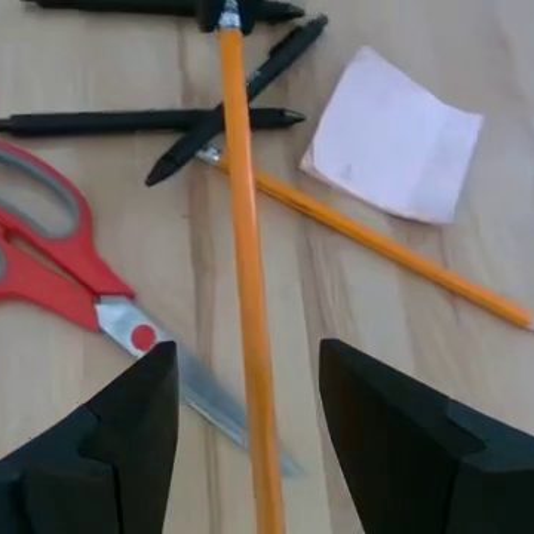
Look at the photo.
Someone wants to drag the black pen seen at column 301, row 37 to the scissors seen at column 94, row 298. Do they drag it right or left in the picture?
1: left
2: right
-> 1
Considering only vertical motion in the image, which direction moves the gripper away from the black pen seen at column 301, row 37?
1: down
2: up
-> 1
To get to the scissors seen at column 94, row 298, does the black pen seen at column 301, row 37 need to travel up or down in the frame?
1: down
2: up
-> 1
